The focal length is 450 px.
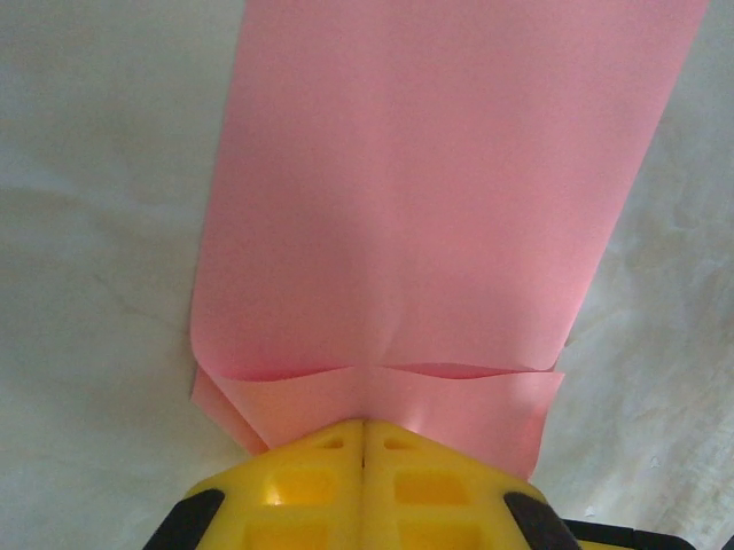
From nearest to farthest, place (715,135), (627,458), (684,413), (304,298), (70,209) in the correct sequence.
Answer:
(70,209) < (304,298) < (715,135) < (627,458) < (684,413)

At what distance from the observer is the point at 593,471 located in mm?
174

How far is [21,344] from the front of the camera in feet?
0.183

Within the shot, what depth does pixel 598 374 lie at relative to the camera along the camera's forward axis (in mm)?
147

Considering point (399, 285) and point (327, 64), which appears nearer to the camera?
point (327, 64)

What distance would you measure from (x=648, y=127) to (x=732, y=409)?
0.231 meters

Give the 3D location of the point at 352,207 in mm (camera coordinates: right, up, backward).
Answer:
(-1, 12, -75)

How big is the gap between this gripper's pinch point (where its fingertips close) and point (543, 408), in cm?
6.5

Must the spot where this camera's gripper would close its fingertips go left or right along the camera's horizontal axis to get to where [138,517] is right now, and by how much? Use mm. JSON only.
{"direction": "left", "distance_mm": 37}

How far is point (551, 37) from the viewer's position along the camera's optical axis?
0.086 m

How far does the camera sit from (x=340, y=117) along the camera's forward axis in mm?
68

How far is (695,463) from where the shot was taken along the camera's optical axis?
0.837 feet

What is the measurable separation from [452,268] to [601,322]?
0.071m

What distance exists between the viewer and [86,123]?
0.052 m

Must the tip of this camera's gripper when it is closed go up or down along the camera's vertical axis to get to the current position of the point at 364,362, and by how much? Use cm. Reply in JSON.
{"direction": "up", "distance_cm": 1.8}

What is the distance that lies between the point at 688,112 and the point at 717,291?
9.4cm

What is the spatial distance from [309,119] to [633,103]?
8.7cm

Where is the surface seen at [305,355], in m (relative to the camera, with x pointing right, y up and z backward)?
(-0.009, -0.014, -0.080)

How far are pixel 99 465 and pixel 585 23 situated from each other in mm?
118

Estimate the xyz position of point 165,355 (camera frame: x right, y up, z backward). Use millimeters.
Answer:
(-29, -11, -66)

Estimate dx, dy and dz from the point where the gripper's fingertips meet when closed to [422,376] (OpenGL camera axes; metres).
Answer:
(0.013, 0.013, -0.004)

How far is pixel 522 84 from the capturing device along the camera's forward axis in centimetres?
8.6

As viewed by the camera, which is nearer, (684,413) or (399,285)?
(399,285)

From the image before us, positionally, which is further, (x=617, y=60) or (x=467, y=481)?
(x=617, y=60)

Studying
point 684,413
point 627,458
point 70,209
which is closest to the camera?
point 70,209

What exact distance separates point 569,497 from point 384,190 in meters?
0.154

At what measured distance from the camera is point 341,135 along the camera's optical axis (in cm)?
6.9
